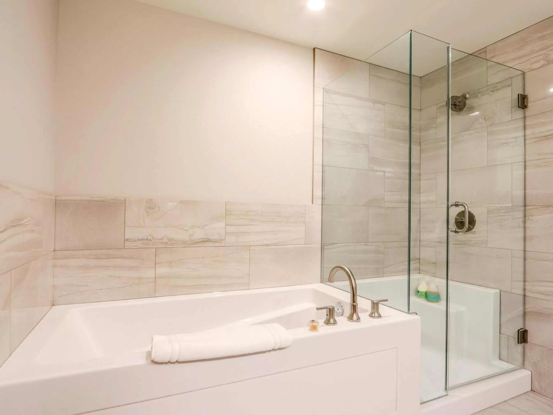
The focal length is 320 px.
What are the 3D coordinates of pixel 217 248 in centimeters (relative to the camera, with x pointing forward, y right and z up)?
(216, -40, -27)

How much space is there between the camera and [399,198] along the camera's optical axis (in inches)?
71.6

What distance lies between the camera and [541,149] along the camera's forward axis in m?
2.11

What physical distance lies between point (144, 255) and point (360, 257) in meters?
1.39

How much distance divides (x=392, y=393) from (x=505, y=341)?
1.15 meters

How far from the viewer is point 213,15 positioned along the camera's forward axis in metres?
2.11

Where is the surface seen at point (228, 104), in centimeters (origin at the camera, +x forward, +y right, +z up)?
(220, -33, 71)

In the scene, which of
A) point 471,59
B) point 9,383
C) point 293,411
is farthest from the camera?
point 471,59

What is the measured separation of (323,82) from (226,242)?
1.46 m

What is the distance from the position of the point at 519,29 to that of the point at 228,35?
2034mm

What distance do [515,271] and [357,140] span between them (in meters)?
1.41

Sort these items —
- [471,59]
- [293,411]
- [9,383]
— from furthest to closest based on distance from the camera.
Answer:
[471,59]
[293,411]
[9,383]

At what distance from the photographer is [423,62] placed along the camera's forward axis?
5.78ft

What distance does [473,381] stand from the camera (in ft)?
6.48

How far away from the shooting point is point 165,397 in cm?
117

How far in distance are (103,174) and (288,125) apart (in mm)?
1285

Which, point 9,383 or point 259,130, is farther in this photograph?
point 259,130

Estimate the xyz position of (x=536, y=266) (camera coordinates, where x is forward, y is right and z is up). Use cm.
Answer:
(211, 175, -39)

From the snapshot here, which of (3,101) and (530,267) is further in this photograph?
(530,267)

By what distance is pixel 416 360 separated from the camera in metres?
1.64

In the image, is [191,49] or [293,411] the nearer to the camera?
[293,411]

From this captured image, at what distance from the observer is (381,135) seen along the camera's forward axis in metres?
2.04

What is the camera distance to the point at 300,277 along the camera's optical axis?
2411 mm
